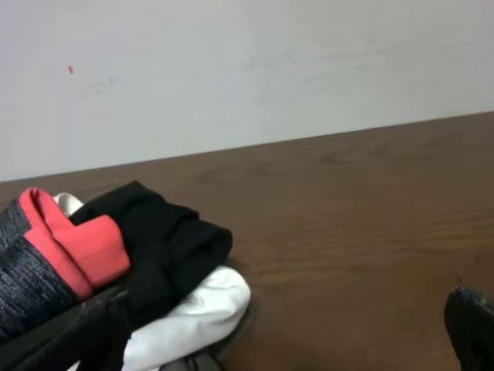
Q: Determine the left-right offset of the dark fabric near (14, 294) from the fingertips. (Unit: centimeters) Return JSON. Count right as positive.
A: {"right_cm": -13.9}
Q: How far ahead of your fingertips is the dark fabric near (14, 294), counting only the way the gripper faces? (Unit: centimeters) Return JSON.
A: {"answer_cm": 5.5}
